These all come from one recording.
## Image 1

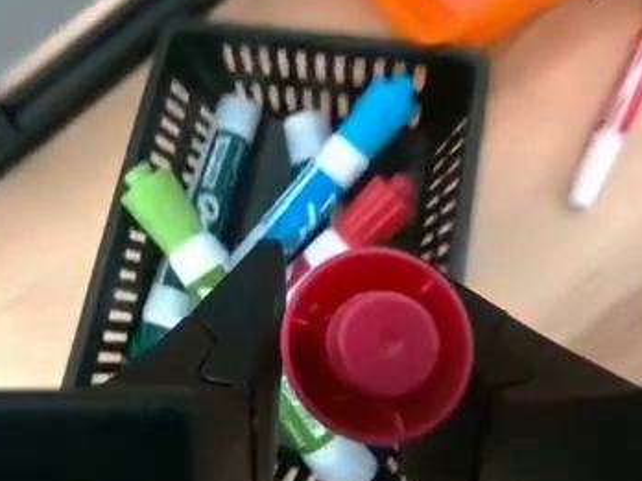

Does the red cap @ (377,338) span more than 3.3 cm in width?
nope
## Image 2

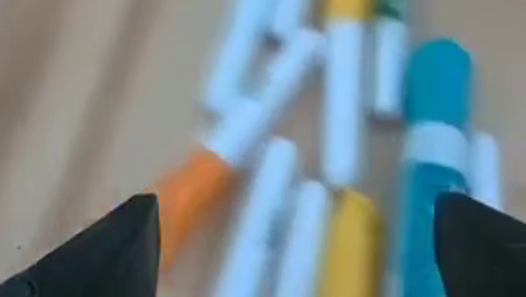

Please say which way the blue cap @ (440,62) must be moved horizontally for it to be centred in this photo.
left
